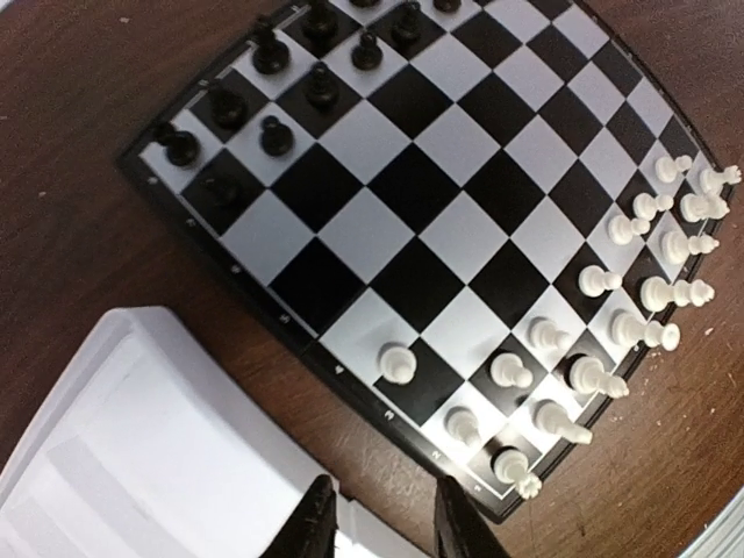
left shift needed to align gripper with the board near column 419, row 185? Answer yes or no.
no
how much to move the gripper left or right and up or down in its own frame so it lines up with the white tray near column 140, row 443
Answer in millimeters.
135 millimeters to the left / 62 millimeters down
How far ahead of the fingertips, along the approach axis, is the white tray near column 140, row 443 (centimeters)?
around 6.0 centimeters
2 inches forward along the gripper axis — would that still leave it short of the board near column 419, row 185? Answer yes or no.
yes
